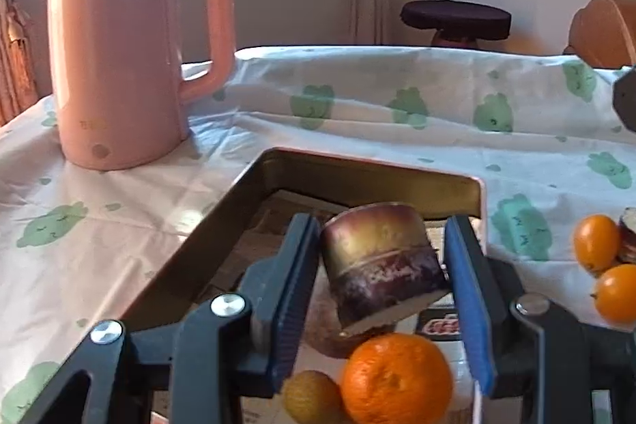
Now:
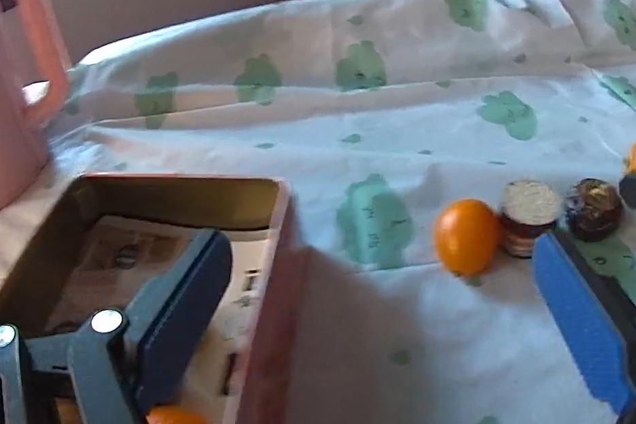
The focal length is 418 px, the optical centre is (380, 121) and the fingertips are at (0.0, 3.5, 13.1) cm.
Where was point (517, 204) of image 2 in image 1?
[633, 222]
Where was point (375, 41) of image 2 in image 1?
[508, 96]
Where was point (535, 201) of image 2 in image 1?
out of view
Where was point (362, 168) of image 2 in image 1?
[508, 189]
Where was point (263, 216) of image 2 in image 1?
[445, 210]
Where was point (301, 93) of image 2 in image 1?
[447, 125]
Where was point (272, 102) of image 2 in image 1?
[424, 128]
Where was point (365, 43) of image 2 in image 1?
[500, 95]
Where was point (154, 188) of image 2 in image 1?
[347, 172]
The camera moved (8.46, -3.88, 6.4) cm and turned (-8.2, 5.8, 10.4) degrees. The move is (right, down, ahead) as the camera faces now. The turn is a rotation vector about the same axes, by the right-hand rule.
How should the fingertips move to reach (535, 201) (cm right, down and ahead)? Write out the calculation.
Match in image 1: out of view, so can't triangulate
Depth by eye: about 20.0 cm
Right of the camera: about 7.9 cm
Down from the camera: about 4.1 cm
From the fingertips = (right, down, depth) - fingertips = (7.9, 4.1, 20.0) - (0.0, 3.5, 13.1) = (7.9, 0.6, 6.9) cm
Between the fingers? no
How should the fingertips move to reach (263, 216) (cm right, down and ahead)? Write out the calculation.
Match in image 1: (445, 210)
Lens distortion: small
With the camera's turn undone = (445, 210) rotated by (8.2, -5.8, -10.4) degrees = (411, 140)
Parallax in x = 411 - 263 = 148 px
Pixels from centre = 411 - 380 = 31 px
Depth = (focal length * move right - pixels from centre * move ahead) / parallax = (418 * 8.46 - 31 * 6.4) / 148 = (3536.28 - 198.4) / 148 = 3337.88 / 148 = 22.6 cm
Right of the camera: about -6.6 cm
Down from the camera: about 5.4 cm
From the fingertips = (right, down, depth) - fingertips = (-6.6, 5.4, 22.6) - (0.0, 3.5, 13.1) = (-6.6, 1.9, 9.5) cm
Between the fingers? no
